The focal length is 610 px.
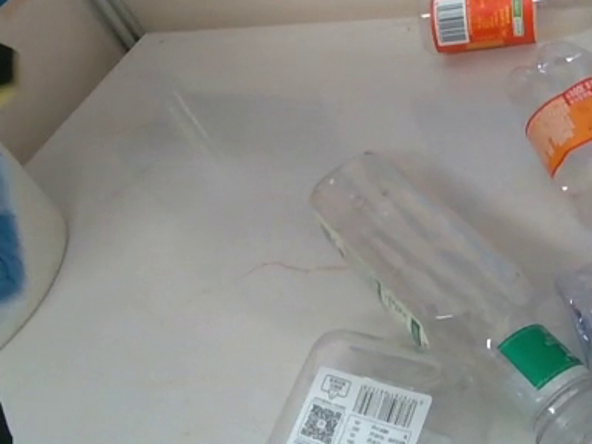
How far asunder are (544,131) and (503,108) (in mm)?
93

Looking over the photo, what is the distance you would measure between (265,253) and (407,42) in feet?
0.799

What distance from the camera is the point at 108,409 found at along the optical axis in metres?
0.417

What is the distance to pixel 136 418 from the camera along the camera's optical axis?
402 millimetres

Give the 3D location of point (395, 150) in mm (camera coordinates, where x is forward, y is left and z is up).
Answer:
(464, -76, 55)

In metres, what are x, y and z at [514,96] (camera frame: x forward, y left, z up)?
(0.395, -0.143, 0.082)

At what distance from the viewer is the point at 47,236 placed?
53.8 centimetres

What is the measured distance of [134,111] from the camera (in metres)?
0.680

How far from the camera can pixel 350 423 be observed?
0.929 feet

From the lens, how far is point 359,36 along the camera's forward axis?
586mm

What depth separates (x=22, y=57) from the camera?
74.1 cm

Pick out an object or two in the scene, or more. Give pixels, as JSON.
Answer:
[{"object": "green band", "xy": [538, 356]}]

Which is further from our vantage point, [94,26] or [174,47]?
[94,26]

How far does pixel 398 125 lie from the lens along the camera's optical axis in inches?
18.95

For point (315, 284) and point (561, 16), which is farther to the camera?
point (561, 16)

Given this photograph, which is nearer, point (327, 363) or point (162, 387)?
point (327, 363)

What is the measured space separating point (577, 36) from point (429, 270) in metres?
0.269

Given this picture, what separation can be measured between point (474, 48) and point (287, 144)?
0.172 m
